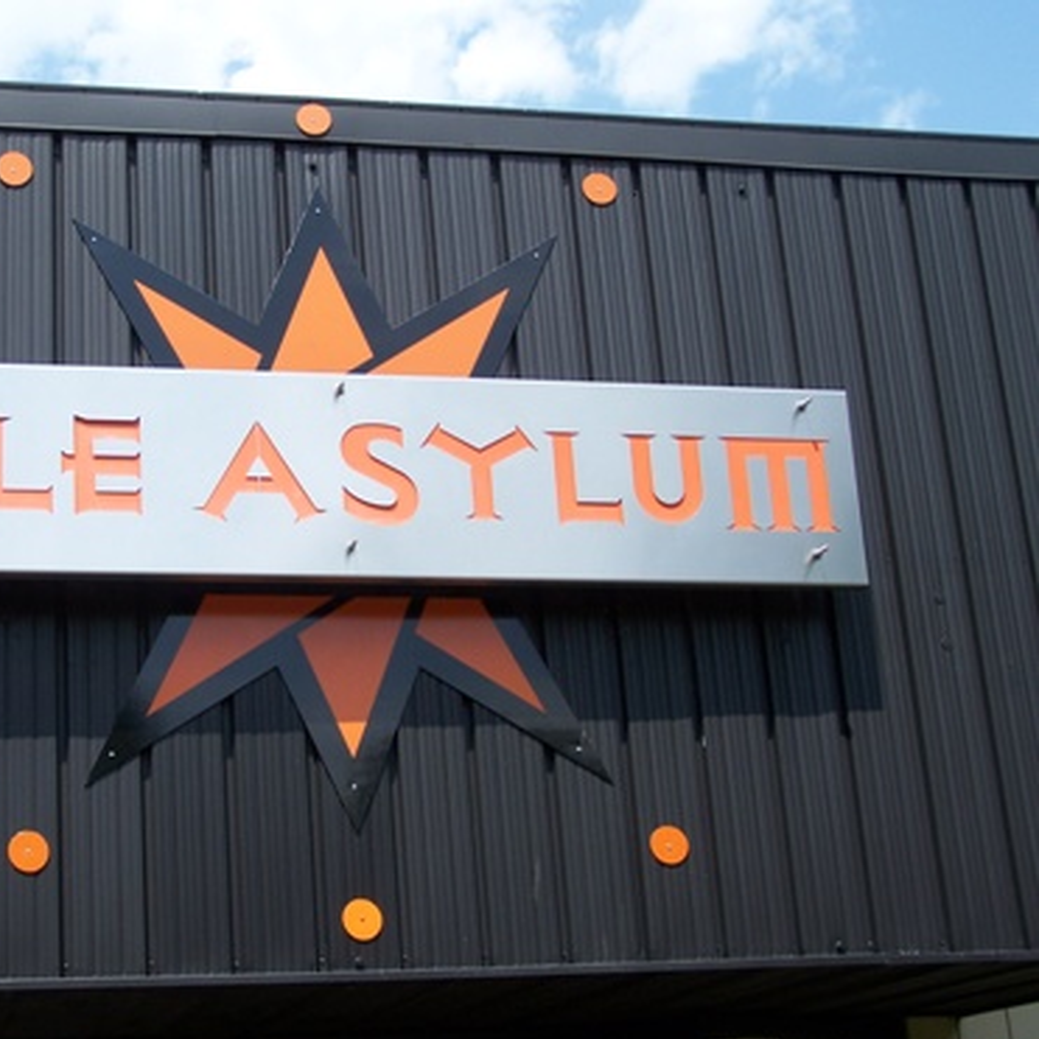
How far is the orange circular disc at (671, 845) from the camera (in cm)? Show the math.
Opposite edges: (669, 824), (669, 868)
Physical span ~ 15.2 cm
Span in the image = 868 - 824 = 44 px
Focal length ~ 2120 px
Depth = focal length * physical span / span in the image = 2120 * 15.2 / 44 = 732.4 cm
